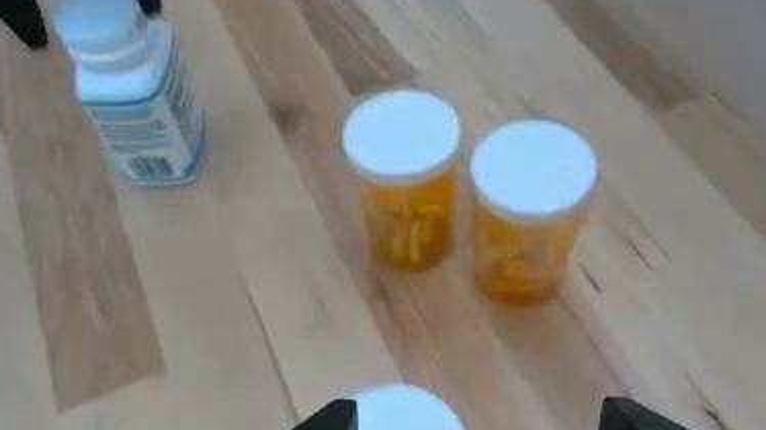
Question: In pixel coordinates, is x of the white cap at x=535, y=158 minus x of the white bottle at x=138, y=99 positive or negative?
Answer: Positive

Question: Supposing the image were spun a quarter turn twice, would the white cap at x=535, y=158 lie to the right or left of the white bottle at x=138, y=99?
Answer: Left

